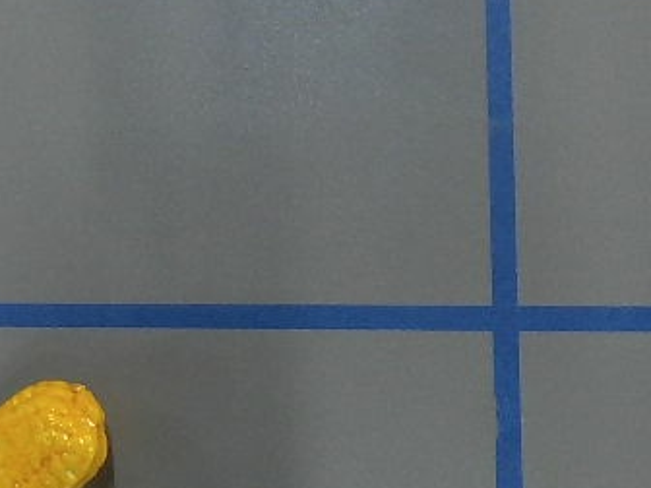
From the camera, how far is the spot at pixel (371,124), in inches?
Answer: 14.8 inches
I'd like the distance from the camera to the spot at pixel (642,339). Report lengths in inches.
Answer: 14.5 inches
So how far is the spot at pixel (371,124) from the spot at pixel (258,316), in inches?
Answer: 3.6 inches
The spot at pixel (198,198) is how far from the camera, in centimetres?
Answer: 37.2 centimetres
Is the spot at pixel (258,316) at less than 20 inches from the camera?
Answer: Yes
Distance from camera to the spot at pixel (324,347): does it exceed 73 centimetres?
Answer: No
